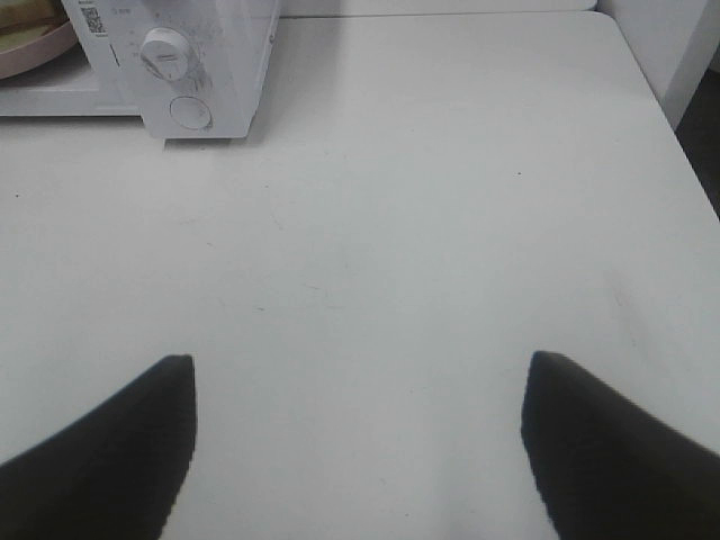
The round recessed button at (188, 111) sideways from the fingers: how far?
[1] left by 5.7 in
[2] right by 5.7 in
1

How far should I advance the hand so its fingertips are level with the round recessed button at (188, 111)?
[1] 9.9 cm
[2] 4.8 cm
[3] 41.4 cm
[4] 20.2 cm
3

